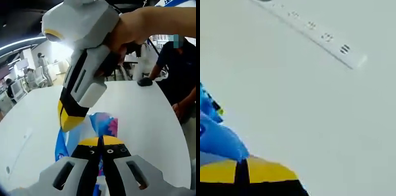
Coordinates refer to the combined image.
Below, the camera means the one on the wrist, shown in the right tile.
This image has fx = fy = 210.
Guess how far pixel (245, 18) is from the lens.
Approximately 0.379 m
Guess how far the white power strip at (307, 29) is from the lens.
Approximately 0.398 m
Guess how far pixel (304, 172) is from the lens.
Approximately 0.251 m
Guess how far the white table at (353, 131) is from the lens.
Approximately 0.299 m
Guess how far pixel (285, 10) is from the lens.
Approximately 0.421 m
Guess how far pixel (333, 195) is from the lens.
Approximately 0.242 m
